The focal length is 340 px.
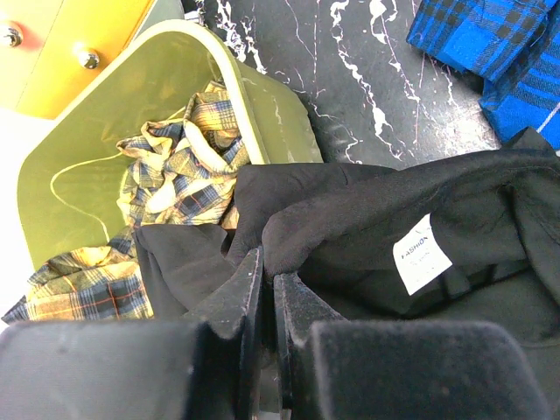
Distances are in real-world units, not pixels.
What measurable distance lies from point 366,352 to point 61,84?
46.1cm

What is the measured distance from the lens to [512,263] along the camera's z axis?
266 mm

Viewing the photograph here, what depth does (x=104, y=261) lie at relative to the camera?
0.49 metres

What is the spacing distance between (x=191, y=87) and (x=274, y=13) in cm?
13.5

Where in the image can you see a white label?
[420,254]

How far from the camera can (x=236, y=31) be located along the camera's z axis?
42.6cm

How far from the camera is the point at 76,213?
48.8 centimetres

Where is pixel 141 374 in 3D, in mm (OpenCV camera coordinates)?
(-12, 15, 30)

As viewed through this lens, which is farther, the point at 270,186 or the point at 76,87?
the point at 76,87

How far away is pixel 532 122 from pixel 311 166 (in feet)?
0.61

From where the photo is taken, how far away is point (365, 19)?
0.34 meters

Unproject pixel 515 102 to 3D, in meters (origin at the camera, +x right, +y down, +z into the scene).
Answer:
(0.175, -0.079, 0.244)

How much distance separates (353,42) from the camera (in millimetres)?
352

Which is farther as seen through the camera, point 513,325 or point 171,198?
point 171,198

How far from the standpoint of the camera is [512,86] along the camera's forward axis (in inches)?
9.59

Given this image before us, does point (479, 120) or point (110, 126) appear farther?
point (110, 126)

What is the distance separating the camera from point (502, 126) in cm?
25.9

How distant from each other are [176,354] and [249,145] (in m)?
0.21
